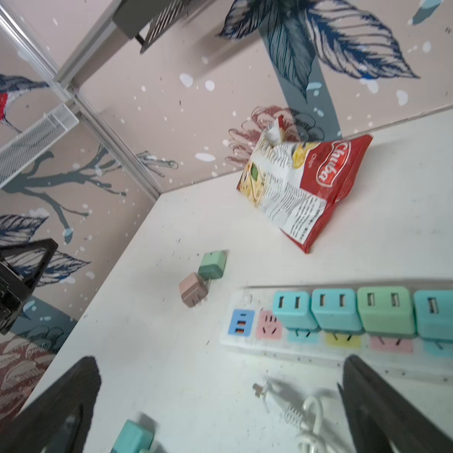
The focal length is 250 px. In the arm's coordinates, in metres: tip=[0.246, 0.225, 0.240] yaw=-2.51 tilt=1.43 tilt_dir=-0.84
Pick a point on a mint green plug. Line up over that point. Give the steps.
Mint green plug: pixel (214, 258)
Spot straight below the gripper: below the image
Error right in the image ≈ -0.128 m
Error up in the image ≈ 0.288 m
Image right, in the arm's axes = (cos(yaw), sin(yaw)) = (cos(-2.51), sin(-2.51)) = (-0.807, -0.590)
Image up, in the arm's axes = (-sin(yaw), cos(yaw)) = (0.590, -0.807)
Move = error right × image right + error up × image up = -0.128 × (-0.807, -0.590) + 0.288 × (0.590, -0.807) = (0.273, -0.157) m
Goal = tip + move = (0.246, 0.225) + (0.273, -0.157) = (0.519, 0.068) m
Distance to move = √(0.273² + (-0.157)²) = 0.315 m
Already lined up (within 0.02 m)? 0.315 ≥ 0.02, so no
